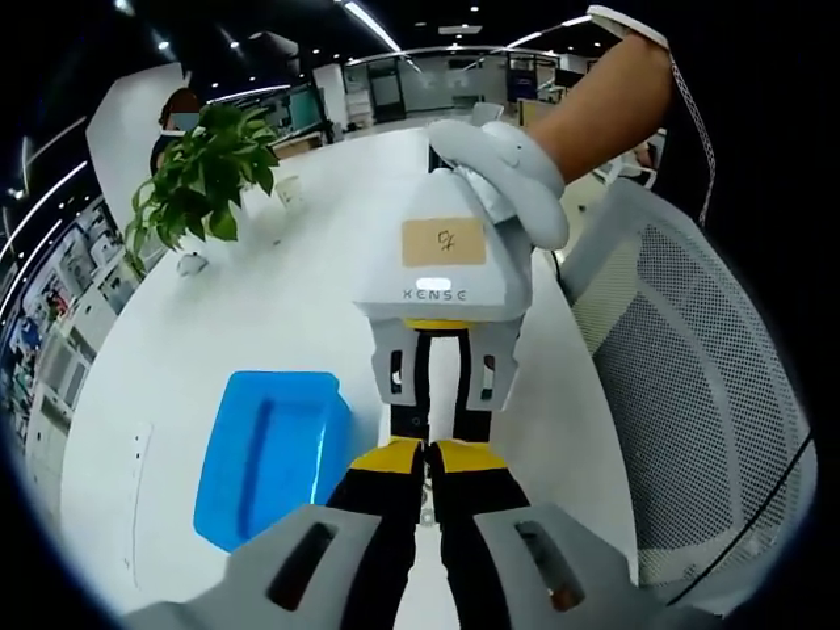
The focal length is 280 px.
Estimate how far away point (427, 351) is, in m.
0.163
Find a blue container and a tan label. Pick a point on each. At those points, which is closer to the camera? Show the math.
Blue container: at (278, 449), depth ≈ 21.4 cm
Tan label: at (433, 242), depth ≈ 8.4 cm
Depths: 8.4 < 21.4
Closer: tan label
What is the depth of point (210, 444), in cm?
16.6
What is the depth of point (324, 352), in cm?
29.5
